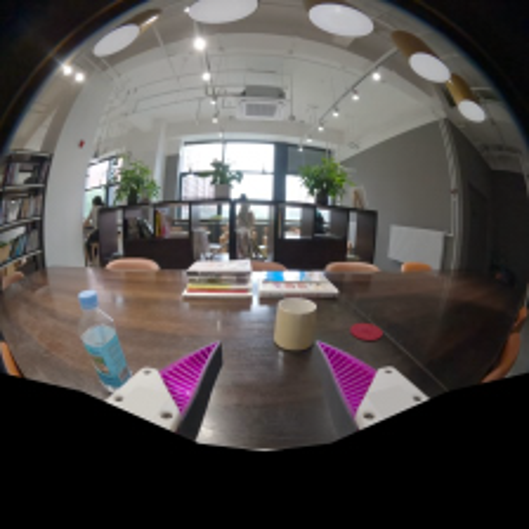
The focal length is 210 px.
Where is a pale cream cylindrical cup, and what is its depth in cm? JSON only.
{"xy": [296, 324], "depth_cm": 38.7}
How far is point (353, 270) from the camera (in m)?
1.135
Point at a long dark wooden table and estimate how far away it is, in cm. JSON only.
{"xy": [237, 331], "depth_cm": 47.0}
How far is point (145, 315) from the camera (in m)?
0.504
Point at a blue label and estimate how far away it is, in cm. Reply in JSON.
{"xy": [102, 345], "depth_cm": 19.6}
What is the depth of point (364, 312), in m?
0.572
